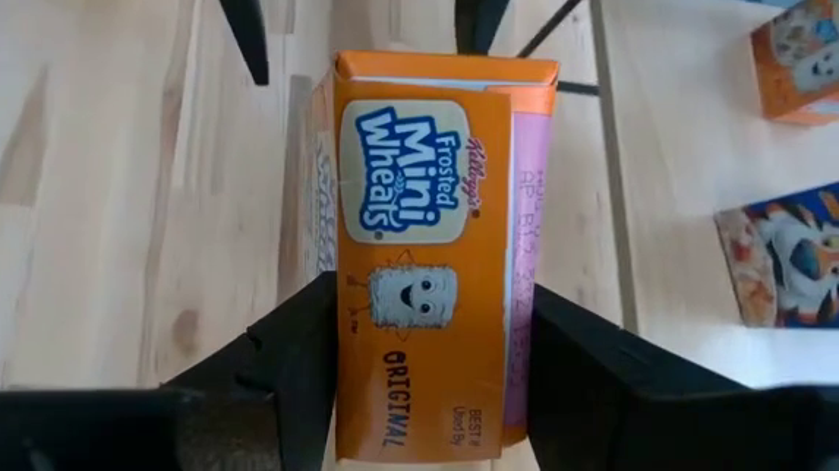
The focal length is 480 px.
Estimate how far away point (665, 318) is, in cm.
27.5
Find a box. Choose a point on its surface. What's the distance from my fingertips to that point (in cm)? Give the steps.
Where the fingertips would meet: at (425, 289), depth ~ 10.9 cm
Box: at (795, 41), depth ~ 31.0 cm
Forward = object depth - fingertip depth = 31.0 - 10.9 = 20.1 cm
Right of the fingertips ~ 26.4 cm
Down from the fingertips ~ -12.9 cm
Distance = sqrt(forward**2 + right**2 + down**2) = sqrt(20.1**2 + 26.4**2 + (-12.9)**2) = 35.6 cm
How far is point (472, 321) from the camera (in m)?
0.078
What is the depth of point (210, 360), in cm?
6.6
